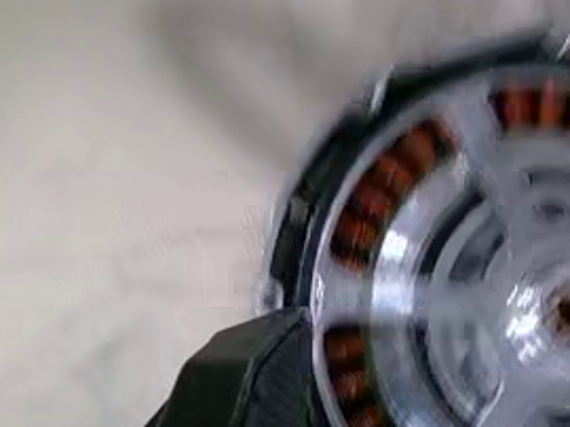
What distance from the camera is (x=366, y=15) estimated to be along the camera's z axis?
17.6 cm

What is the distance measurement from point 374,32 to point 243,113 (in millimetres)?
32

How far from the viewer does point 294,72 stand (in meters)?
0.173

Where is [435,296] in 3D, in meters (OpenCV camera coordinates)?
(0.025, 0.014, 0.134)

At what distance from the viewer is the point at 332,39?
175 mm

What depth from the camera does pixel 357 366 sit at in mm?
135

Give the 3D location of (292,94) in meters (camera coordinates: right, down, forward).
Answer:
(0.002, -0.024, 0.172)

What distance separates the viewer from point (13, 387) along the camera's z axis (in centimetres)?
16.6

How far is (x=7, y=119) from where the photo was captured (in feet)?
0.571

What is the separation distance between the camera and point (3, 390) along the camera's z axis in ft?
0.544

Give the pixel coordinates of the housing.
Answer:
[298,220]

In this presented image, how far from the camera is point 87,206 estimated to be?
17.0cm
